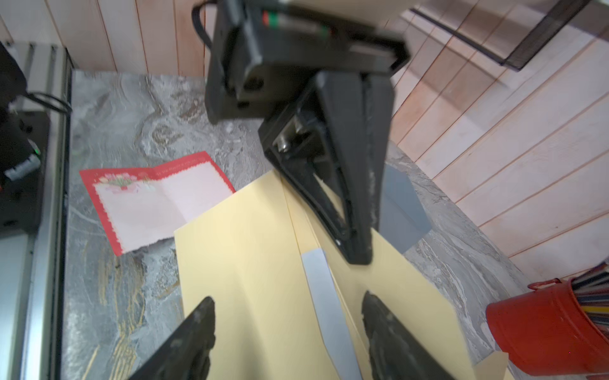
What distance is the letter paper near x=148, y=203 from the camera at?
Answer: 11.0 inches
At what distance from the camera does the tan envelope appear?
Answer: 5.3 inches
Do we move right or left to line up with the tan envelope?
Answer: Left
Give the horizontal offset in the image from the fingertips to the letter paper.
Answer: Left 7.5 inches
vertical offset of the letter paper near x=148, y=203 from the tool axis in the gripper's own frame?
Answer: Down 2.2 inches
